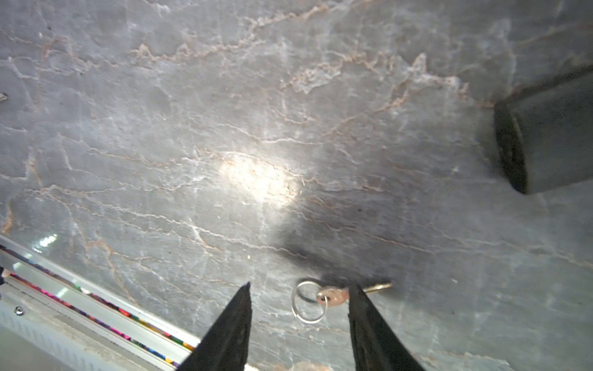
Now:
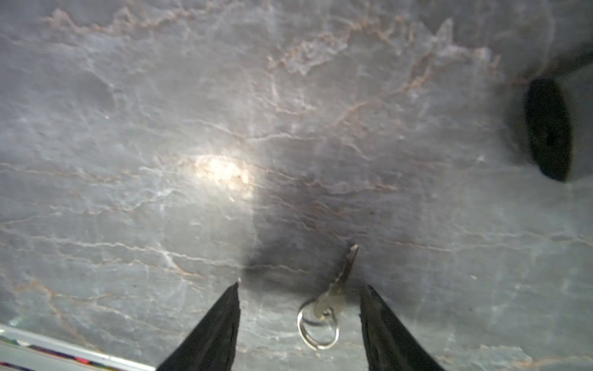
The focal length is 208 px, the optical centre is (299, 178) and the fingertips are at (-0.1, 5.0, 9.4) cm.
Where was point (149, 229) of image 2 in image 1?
[184, 207]
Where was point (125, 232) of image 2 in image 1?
[167, 207]
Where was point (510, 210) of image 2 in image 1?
[485, 219]
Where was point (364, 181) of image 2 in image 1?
[353, 182]
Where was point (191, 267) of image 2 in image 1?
[212, 241]
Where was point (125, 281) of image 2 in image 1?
[163, 248]
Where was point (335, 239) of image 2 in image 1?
[328, 230]
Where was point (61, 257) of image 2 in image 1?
[121, 223]
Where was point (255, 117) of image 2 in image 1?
[268, 125]
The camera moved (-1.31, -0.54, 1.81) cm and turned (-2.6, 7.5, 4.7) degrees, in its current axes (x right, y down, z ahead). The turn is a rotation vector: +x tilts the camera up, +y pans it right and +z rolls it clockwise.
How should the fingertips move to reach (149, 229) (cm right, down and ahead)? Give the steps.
In image 1: (184, 207)
Lens distortion: small
Without the rotation = (184, 207) rotated by (2.6, -7.5, -4.7) degrees = (149, 211)
Parallax in y = 211 − 229 = -18 px
Pixels from centre = 211 − 178 = 33 px
Depth = (focal length × move down − pixels from centre × move ahead) / parallax = (208 × (-0.54) − 33 × 1.81) / (-18) = (-112.32 − 59.73) / (-18) = -172.05 / (-18) = 9.6 cm
Right of the camera = (x − centre x) × depth / focal length = (149 − 299) × 9.6 / 208 = -6.9 cm
Down from the camera = (y − centre y) × depth / focal length = (229 − 178) × 9.6 / 208 = 2.4 cm
From the fingertips = (right, down, depth) − fingertips = (-6.9, 2.4, 9.6) − (-0.1, 5.0, 9.4) = (-6.8, -2.6, 0.2) cm
Between the fingers? no
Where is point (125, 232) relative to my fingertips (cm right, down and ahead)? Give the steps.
In image 1: (167, 207)
Lens distortion: small
Without the rotation = (167, 207) rotated by (2.6, -7.5, -4.7) degrees = (129, 213)
Parallax in y = 213 − 232 = -19 px
Pixels from centre = 213 − 178 = 35 px
Depth = (focal length × move down − pixels from centre × move ahead) / parallax = (208 × (-0.54) − 35 × 1.81) / (-19) = (-112.32 − 63.35) / (-19) = -175.67 / (-19) = 9.2 cm
Right of the camera ≈ -7.8 cm
Down from the camera ≈ 2.2 cm
From the fingertips = (right, down, depth) − fingertips = (-7.8, 2.2, 9.2) − (-0.1, 5.0, 9.4) = (-7.7, -2.8, -0.2) cm
Between the fingers? no
